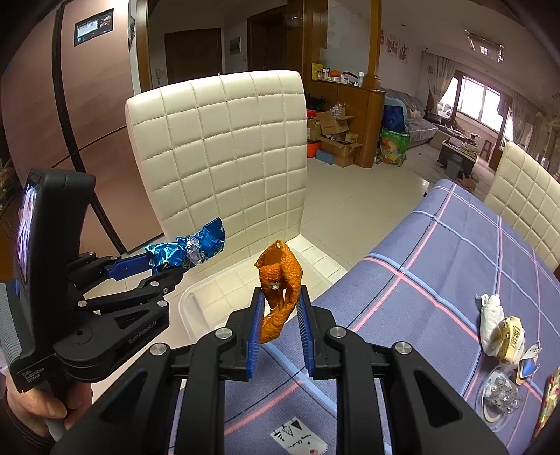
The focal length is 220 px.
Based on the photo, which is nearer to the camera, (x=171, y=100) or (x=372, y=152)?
(x=171, y=100)

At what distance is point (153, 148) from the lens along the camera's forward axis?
0.987 feet

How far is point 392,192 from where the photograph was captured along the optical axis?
1.792 meters

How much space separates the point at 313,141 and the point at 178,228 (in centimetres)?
209.9

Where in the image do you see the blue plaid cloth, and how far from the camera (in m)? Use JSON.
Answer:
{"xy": [438, 263], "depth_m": 0.235}

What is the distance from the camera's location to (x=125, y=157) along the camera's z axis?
0.894 m

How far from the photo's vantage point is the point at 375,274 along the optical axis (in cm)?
22.9

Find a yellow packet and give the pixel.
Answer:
[513,336]

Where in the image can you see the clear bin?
[191,301]

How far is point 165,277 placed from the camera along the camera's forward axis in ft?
0.526

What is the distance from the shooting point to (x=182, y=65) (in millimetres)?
2467

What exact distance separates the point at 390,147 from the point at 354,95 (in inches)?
29.97

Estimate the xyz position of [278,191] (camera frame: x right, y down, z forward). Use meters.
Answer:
(-0.003, -0.117, 0.537)

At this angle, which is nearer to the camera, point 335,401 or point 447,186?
point 335,401

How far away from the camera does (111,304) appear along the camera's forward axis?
10.1 cm

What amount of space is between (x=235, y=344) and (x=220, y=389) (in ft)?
0.073

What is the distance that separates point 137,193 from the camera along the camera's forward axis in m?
1.072

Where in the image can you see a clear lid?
(501, 399)

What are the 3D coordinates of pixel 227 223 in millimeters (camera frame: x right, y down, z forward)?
(-123, -35, 501)

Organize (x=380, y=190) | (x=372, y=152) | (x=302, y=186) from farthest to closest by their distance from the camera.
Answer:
(x=372, y=152), (x=380, y=190), (x=302, y=186)

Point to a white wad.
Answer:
[492, 315]

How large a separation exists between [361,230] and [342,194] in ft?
1.436
